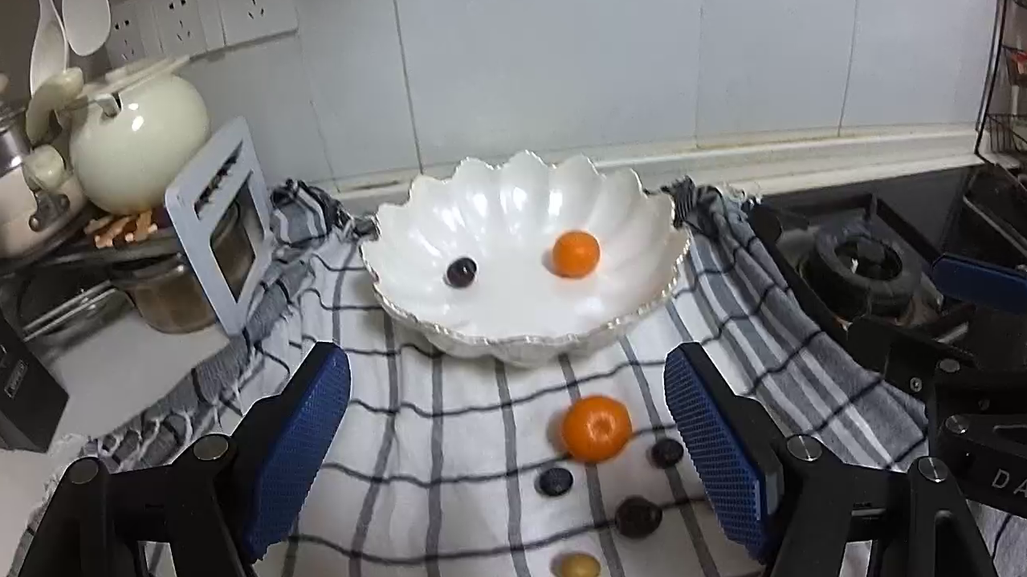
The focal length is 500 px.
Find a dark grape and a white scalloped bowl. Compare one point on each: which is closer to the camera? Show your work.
Dark grape: pixel (462, 271), depth ≈ 44.2 cm
White scalloped bowl: pixel (433, 227), depth ≈ 49.1 cm
Compare the depths: 44.2 < 49.1
Answer: dark grape
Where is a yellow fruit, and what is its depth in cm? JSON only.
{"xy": [575, 568], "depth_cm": 22.1}
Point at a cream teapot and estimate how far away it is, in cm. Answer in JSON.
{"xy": [140, 143], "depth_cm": 34.2}
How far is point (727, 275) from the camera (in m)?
0.434
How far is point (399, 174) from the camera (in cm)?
55.9
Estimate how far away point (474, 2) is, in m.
0.466
